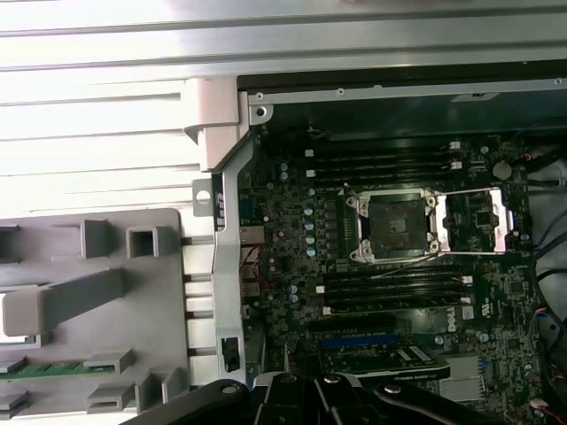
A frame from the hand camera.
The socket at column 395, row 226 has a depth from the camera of 36.1 centimetres.
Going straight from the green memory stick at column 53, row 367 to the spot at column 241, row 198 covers 25.7 centimetres.
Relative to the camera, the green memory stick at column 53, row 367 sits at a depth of 35.3 centimetres.
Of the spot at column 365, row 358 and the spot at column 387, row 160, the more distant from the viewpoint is the spot at column 387, row 160.
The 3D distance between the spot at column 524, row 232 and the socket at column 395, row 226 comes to 13.9 centimetres.
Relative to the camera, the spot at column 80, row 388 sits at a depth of 36.7 centimetres.
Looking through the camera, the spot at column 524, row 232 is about 36.5 centimetres away.
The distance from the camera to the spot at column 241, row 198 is 35.7 centimetres.
